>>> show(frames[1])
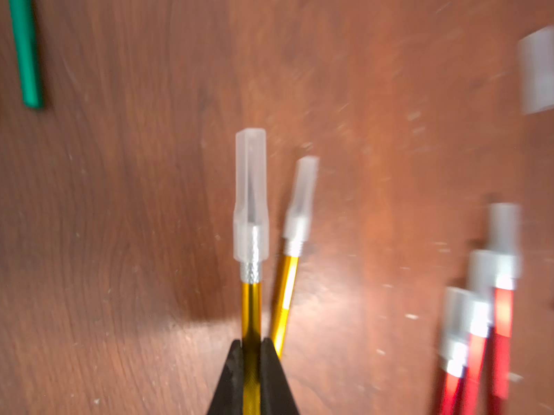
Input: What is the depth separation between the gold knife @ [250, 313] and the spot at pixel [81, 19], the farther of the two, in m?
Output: 0.020 m
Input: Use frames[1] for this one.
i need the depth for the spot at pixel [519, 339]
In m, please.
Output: 0.170 m
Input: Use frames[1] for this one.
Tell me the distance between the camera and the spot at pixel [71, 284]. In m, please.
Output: 0.110 m
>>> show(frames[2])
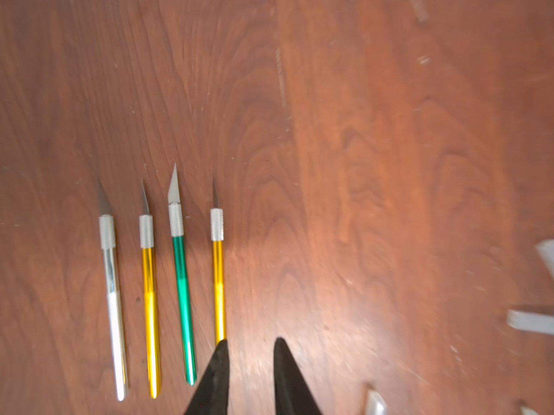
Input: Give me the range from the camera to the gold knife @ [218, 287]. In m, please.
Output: 0.159 m
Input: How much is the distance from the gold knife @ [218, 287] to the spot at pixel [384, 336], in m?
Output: 0.129 m
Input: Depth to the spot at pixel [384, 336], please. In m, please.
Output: 0.182 m
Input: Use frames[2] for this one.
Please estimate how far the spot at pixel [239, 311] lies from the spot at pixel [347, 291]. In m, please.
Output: 0.081 m
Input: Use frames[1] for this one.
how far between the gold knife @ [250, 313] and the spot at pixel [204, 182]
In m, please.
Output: 0.068 m
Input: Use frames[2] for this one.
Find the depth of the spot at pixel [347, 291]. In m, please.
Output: 0.177 m
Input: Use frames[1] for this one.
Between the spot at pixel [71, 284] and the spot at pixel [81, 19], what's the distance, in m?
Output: 0.124 m
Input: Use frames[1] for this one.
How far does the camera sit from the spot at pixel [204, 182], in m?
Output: 0.121 m
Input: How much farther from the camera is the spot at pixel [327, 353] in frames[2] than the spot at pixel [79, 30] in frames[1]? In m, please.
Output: 0.069 m
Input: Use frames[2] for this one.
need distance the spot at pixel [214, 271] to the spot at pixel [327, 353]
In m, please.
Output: 0.101 m
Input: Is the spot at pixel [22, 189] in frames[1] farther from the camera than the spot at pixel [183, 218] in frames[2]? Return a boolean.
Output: False
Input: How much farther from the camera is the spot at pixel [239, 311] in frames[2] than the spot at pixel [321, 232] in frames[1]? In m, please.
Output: 0.028 m
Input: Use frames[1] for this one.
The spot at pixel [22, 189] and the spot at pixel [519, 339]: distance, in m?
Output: 0.307 m
